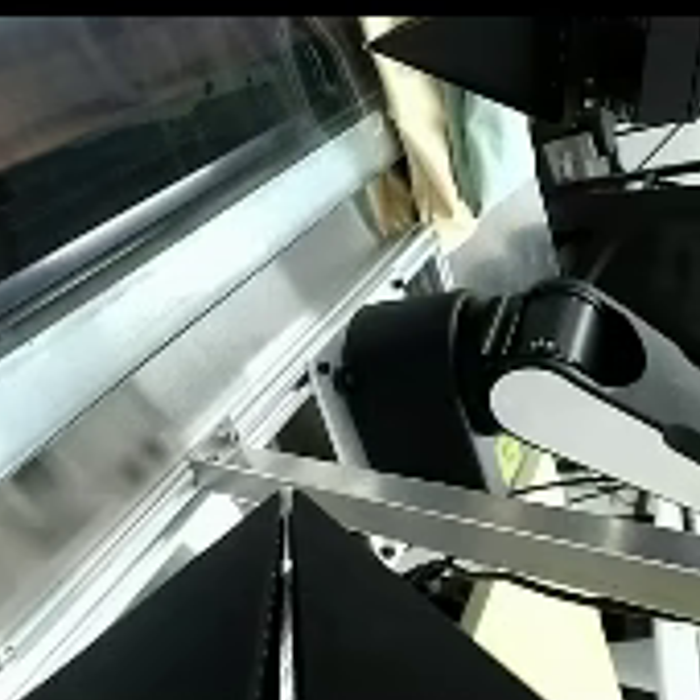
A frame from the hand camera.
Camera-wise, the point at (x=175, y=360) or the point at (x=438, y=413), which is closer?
The point at (x=175, y=360).
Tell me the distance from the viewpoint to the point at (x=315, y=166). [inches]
Approx. 25.4 inches.
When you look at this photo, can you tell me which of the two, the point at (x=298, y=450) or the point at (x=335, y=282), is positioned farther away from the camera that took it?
The point at (x=335, y=282).
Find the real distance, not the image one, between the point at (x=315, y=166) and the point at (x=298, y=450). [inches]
Approx. 7.8 inches.
